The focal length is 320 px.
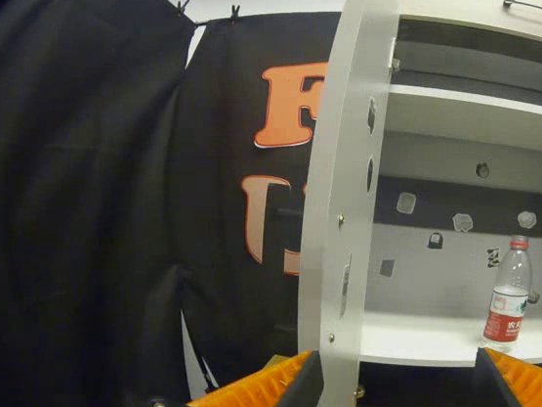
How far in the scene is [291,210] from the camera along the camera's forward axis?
95.0 centimetres

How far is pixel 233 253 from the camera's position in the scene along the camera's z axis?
1.032m

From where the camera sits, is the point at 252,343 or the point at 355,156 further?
the point at 252,343

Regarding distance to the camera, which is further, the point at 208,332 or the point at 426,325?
the point at 208,332

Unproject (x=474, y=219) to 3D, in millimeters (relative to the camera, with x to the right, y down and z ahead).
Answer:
(448, 43, 588)

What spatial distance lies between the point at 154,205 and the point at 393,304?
2.560 feet

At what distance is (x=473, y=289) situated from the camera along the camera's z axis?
1.923 ft

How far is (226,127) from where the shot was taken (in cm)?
103.6

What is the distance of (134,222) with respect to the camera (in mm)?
909

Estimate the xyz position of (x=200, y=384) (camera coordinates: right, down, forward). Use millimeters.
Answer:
(-367, 784, 1048)

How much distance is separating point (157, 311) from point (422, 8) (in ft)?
3.643

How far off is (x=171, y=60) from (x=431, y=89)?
0.963 meters

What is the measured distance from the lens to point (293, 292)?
37.90 inches

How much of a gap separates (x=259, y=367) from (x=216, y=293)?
348 mm

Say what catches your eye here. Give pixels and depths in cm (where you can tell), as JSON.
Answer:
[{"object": "handle", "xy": [531, 8], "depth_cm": 28.9}, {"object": "clear water bottle", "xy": [510, 291]}]

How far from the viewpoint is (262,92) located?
3.256 ft

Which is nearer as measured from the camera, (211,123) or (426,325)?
(426,325)

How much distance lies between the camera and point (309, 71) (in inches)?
36.79
